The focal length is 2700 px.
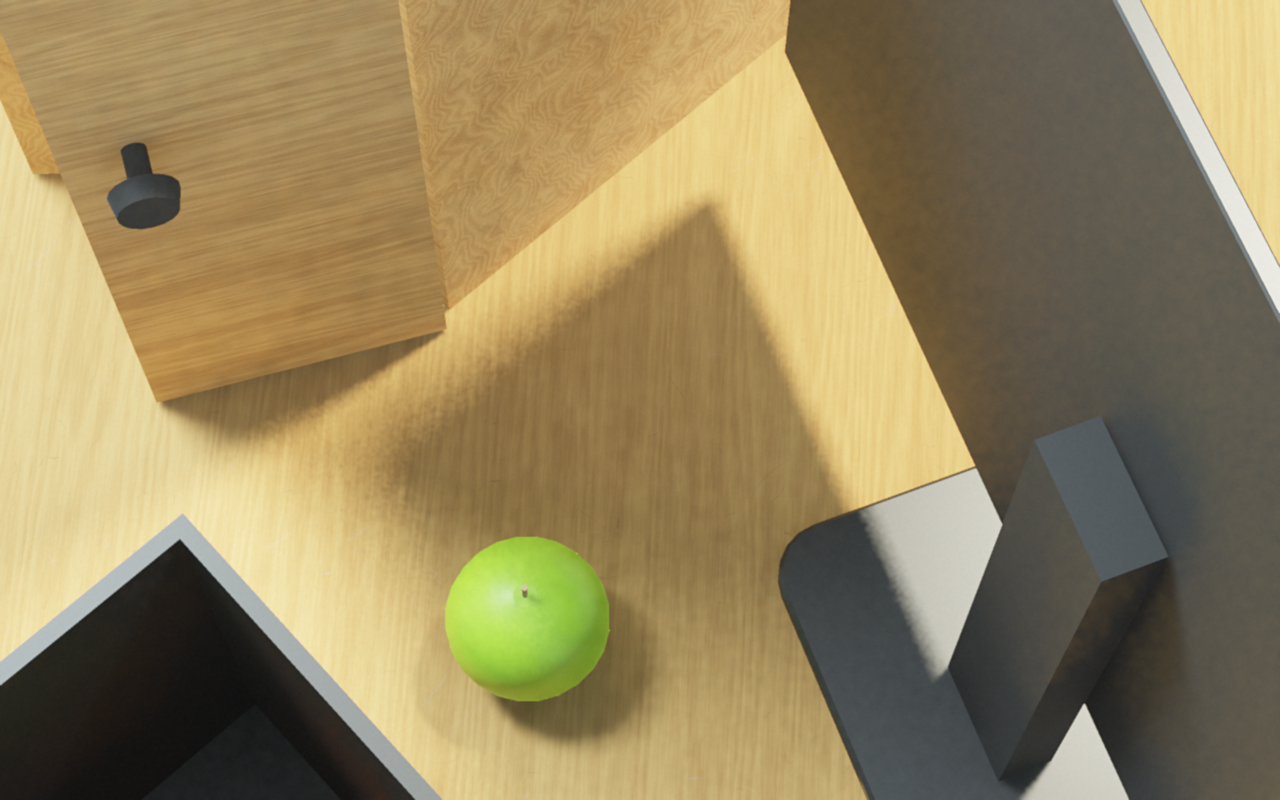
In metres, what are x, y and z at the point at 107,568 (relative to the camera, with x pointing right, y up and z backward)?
(-0.238, -0.075, -1.207)

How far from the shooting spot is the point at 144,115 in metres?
1.00

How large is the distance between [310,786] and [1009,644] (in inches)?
12.35

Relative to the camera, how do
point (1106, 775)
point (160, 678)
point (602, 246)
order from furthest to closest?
point (602, 246) → point (1106, 775) → point (160, 678)

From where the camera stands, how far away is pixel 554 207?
1.26m

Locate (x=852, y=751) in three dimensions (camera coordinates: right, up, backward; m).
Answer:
(0.092, -0.152, -1.167)

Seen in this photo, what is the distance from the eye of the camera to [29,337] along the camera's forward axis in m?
1.25

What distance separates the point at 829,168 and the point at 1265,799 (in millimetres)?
464

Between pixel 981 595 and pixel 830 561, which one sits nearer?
pixel 981 595

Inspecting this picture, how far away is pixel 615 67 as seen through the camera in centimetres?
118.9

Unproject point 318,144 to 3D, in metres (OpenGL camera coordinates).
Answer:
(-0.126, 0.100, -1.058)

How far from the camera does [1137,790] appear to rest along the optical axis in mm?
1056

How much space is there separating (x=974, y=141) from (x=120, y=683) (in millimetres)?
386

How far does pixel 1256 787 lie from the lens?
0.91 meters

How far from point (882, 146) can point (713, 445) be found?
0.19 metres

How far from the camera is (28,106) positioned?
1.22 metres

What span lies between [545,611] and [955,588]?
190mm

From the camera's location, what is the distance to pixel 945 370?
3.675 feet

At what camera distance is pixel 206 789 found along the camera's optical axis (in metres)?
1.17

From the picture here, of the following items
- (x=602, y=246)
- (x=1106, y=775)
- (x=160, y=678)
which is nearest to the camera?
(x=160, y=678)

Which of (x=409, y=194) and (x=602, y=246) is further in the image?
(x=602, y=246)

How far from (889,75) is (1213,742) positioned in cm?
28.7

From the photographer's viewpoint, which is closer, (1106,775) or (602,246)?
(1106,775)
